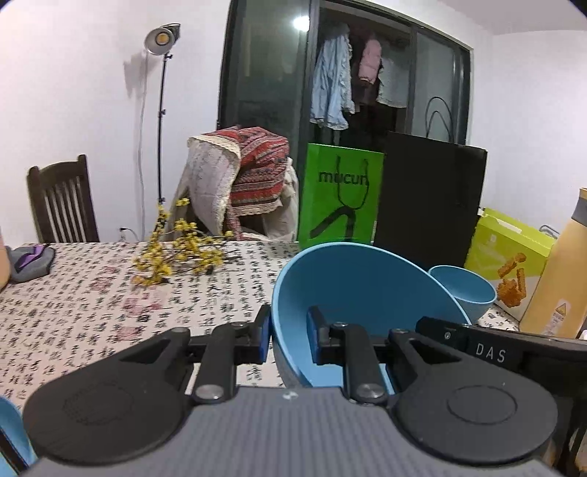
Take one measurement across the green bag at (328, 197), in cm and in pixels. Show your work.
True size ≈ 19.3 cm
Endpoints: (302, 195), (377, 203)
Size in the image = √((377 - 302)² + (203 - 195)²) = 75 px
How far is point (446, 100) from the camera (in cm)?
218.9
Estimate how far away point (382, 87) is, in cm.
264.7
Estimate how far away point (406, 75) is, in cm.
249.9
